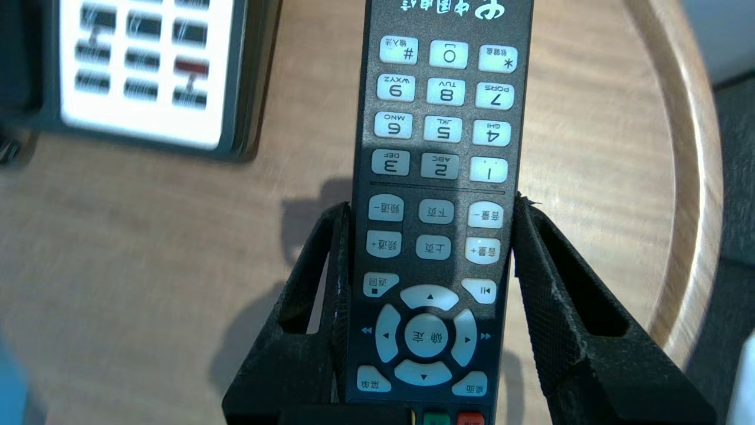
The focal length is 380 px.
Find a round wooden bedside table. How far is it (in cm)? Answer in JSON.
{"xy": [685, 153], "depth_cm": 18.1}
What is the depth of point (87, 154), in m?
0.20
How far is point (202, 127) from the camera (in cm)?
16.9
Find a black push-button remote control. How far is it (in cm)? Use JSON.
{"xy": [439, 129], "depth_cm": 10.8}
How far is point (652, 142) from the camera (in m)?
0.18
